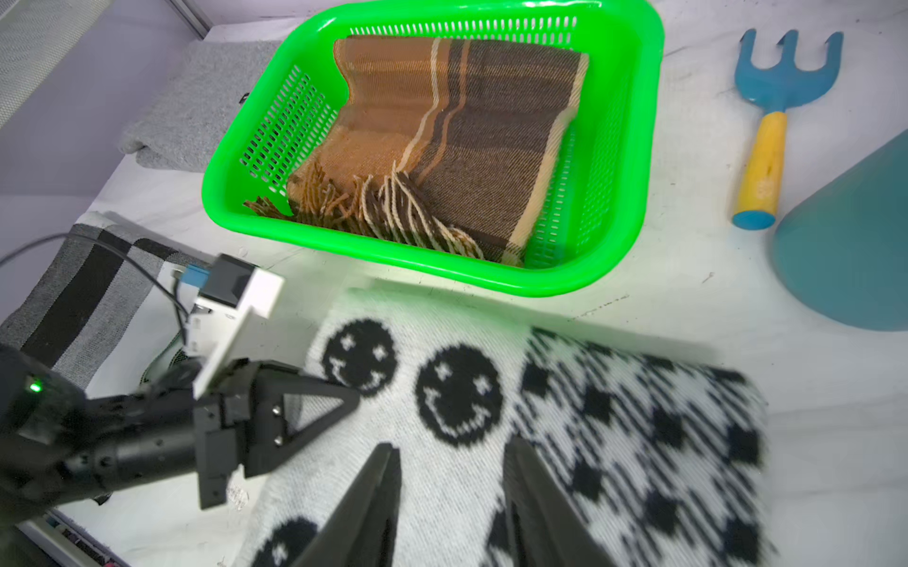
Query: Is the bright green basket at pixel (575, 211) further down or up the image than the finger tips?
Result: Up.
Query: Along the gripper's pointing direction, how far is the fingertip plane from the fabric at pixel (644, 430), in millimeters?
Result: 88
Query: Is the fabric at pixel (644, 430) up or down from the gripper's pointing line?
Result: down
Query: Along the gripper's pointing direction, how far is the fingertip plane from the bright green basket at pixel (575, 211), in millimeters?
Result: 231
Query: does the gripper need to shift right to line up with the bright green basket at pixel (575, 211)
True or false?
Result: True.
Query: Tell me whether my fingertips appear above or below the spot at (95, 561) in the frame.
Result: Above.
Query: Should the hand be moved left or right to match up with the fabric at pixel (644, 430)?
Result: right
